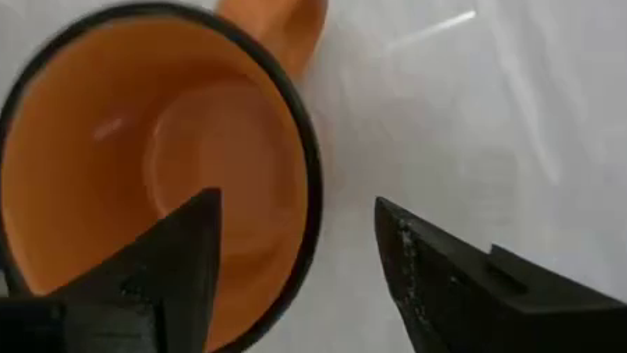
* **alignment offset from the gripper's centerline to the handle near (272,0):** left 0.3 centimeters, up 4.3 centimeters
* **end effector lateral offset to the orange mug near (155,112):** left 5.5 centimeters
* **depth at the handle near (272,0):** 14.6 centimeters
